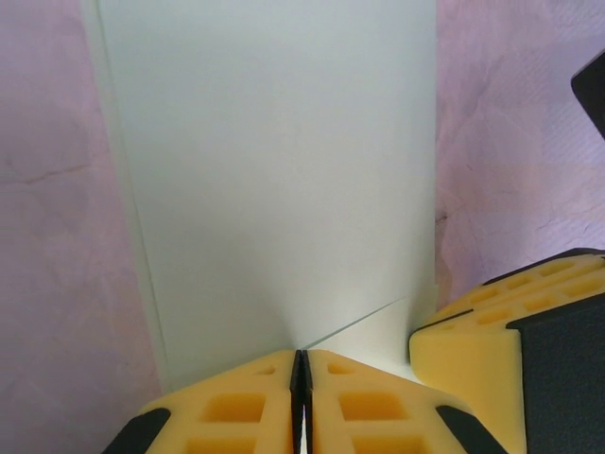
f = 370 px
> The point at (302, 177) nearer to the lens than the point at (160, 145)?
No
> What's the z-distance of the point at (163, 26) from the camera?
6.6cm
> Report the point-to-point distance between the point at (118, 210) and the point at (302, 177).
4.2cm
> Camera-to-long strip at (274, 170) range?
8.5cm
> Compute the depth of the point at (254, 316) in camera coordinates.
8.6cm
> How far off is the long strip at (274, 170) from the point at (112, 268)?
3.9cm
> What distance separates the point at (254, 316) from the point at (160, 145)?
4.3cm
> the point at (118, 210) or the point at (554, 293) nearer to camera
The point at (118, 210)
